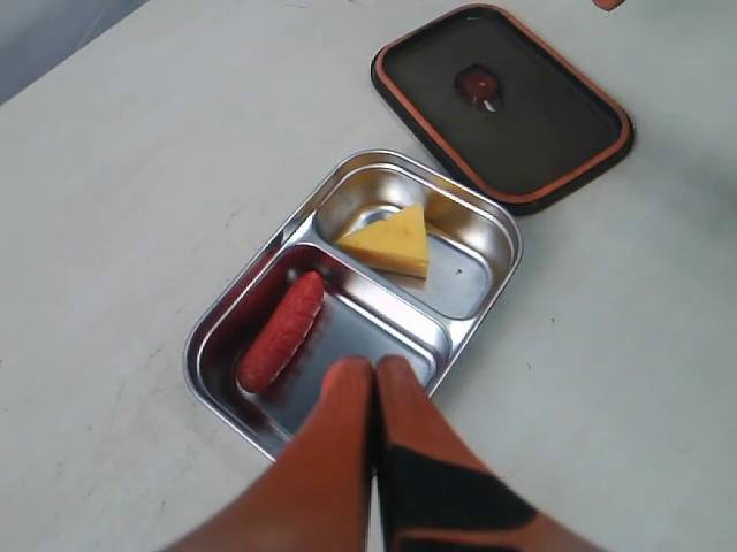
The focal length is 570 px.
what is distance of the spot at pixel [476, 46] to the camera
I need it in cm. About 54 cm.
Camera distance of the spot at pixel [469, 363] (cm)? About 40 cm.
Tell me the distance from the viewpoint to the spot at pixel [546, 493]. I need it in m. About 0.36 m.
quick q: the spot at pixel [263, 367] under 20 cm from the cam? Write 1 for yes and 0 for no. 0
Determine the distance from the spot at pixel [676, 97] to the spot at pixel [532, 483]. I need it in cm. About 35 cm.
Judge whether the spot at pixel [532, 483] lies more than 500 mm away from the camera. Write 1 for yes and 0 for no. 0
